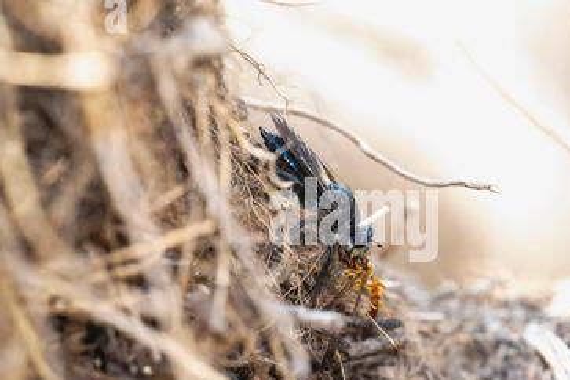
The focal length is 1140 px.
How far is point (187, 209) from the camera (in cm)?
9.3
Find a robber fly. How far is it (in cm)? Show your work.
Location: (316, 168)
Endpoints: (272, 115), (382, 300)
Apparent size = √((382 - 272)² + (300 - 115)²) = 215 px
True size ≈ 2.1 cm
Distance from the camera = focal length · true size / apparent size = 1140 · 2.1 / 215 = 11.1 cm
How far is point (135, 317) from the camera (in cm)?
8.8
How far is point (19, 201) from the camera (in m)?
0.085
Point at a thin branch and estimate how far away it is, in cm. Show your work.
Location: (363, 146)
Endpoints: (241, 96), (498, 190)
Apparent size = √((498 - 241)² + (190 - 96)²) = 274 px
True size ≈ 2.5 cm
Distance from the camera = focal length · true size / apparent size = 1140 · 2.5 / 274 = 10.4 cm
